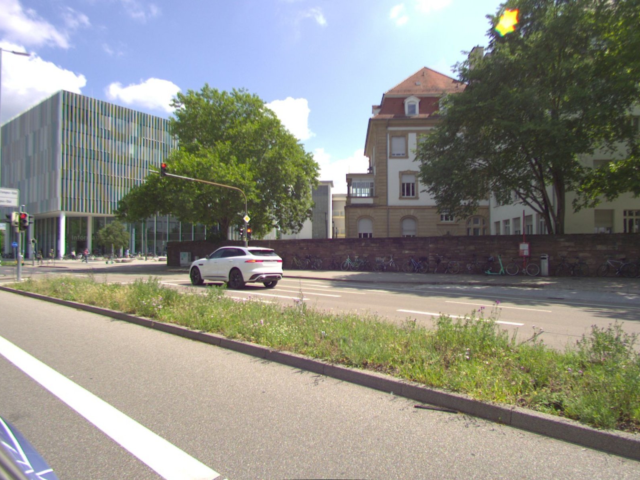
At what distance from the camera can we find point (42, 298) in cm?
1164

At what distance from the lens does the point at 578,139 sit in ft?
58.5

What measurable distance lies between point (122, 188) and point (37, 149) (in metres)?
16.2

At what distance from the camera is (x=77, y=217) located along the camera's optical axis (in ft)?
244

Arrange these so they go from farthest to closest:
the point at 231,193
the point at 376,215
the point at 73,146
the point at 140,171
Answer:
the point at 140,171 → the point at 73,146 → the point at 376,215 → the point at 231,193

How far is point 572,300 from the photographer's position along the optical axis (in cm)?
1406

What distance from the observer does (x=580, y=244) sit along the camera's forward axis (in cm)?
2079

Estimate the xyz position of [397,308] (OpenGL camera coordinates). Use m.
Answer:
(2.11, -1.80, -10.85)

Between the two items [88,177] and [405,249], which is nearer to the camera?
[405,249]

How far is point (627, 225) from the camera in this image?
27903 millimetres

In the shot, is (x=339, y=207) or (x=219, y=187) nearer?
(x=219, y=187)

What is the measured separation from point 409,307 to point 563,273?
1438 cm

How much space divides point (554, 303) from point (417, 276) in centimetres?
1115

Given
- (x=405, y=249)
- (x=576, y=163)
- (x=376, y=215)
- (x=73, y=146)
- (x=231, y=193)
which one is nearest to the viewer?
(x=576, y=163)

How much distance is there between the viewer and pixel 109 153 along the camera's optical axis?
74.1 meters

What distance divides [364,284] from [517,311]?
10.5m

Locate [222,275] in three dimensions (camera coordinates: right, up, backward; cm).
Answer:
(-387, -135, -1592)

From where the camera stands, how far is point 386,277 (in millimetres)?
23430

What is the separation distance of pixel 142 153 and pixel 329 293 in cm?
7492

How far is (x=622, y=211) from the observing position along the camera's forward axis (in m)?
27.7

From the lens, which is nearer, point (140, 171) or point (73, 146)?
point (73, 146)

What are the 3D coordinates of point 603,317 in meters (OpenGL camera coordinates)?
(6.82, -1.82, -9.44)

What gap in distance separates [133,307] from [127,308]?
0.39 meters
